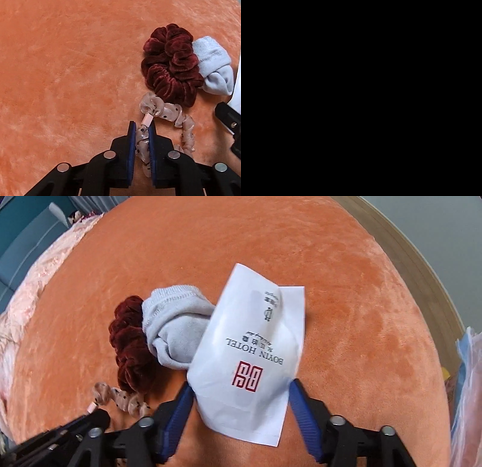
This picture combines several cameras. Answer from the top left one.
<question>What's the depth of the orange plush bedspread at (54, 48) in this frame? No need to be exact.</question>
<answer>Approx. 16 centimeters</answer>
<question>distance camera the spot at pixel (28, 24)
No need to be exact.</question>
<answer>Approx. 17 centimeters</answer>
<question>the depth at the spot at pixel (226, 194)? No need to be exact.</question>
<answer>Approx. 4 centimeters</answer>
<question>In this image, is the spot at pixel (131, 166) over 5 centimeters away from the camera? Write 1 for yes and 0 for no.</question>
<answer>1</answer>
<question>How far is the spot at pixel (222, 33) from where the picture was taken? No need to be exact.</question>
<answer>Approx. 20 centimeters</answer>
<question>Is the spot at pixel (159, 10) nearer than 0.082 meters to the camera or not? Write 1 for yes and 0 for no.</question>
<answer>0</answer>
